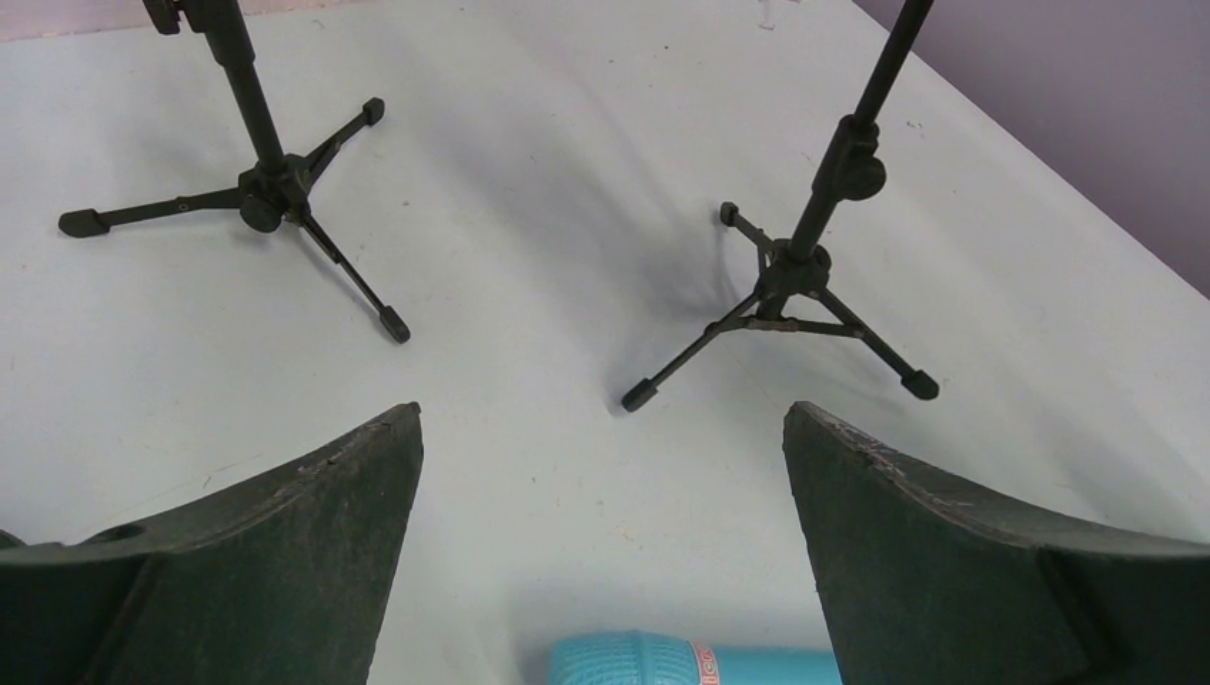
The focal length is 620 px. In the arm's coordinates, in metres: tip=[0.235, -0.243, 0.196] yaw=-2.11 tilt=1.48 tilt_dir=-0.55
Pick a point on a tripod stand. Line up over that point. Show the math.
Tripod stand: pixel (270, 191)
Where the gripper would land: (539, 598)
Error right in the picture ≈ -0.178 m
Error up in the picture ≈ 0.213 m
Picture right, in the arm's axes = (cos(yaw), sin(yaw)) = (cos(-2.11), sin(-2.11)) = (-0.513, -0.858)
Picture up, in the arm's axes = (-sin(yaw), cos(yaw)) = (0.858, -0.513)
Move = error right × picture right + error up × picture up = -0.178 × (-0.513, -0.858) + 0.213 × (0.858, -0.513) = (0.274, 0.043) m
Target = tip + move = (0.235, -0.243) + (0.274, 0.043) = (0.509, -0.200) m
Length of the move = √(0.274² + 0.043²) = 0.277 m
Lined up already (within 0.02 m)? 0.277 ≥ 0.02, so no
